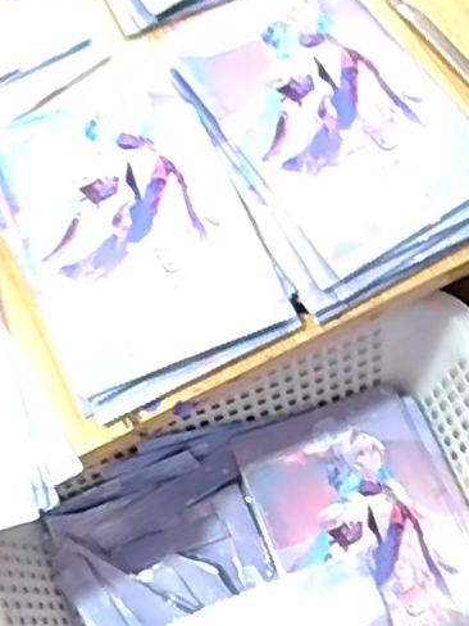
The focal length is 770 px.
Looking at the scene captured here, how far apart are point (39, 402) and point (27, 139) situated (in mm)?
159

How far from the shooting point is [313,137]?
0.451 m

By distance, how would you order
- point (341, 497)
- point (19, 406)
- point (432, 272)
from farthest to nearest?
point (341, 497), point (432, 272), point (19, 406)

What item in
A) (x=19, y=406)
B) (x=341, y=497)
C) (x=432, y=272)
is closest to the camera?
(x=19, y=406)

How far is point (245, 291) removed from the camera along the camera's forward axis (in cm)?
42.3

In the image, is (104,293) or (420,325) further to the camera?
(420,325)

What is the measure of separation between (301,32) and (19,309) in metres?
0.231

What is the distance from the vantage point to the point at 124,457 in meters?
0.515

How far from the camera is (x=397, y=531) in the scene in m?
0.496

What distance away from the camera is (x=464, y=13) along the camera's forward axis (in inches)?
20.08

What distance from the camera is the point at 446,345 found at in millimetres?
505

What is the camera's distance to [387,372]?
0.548 m

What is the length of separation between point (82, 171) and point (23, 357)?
0.111m

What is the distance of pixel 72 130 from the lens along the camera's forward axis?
17.94 inches

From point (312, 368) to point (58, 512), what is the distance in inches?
7.89

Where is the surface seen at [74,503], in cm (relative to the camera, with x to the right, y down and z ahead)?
(-11.0, 13.1, 51.9)

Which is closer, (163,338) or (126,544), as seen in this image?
(163,338)

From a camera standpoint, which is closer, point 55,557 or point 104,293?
point 104,293

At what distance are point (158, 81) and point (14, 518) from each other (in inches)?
10.43

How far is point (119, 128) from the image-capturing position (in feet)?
1.498

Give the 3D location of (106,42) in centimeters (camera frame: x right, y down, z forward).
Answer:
(-8.0, -16.6, 50.2)

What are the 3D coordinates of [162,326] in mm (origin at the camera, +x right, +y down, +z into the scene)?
(-39, 8, 417)

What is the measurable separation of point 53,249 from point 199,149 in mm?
102
